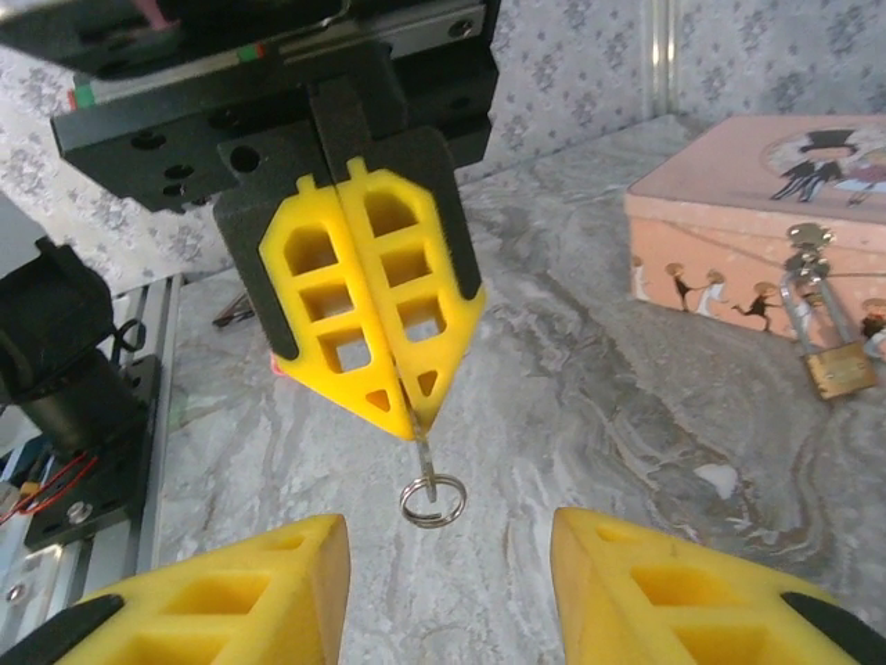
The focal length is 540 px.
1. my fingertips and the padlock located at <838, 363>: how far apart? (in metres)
~0.291 metres.
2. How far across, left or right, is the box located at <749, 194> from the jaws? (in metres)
Right: 0.189 metres.
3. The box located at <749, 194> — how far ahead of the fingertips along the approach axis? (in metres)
~0.267 metres.
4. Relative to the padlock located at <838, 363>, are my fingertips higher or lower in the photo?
Lower.
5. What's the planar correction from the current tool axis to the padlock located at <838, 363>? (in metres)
Right: 0.213 metres; down: 0.067 metres.
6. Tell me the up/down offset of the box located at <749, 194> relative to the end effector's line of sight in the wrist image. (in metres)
Up: 0.008 metres.
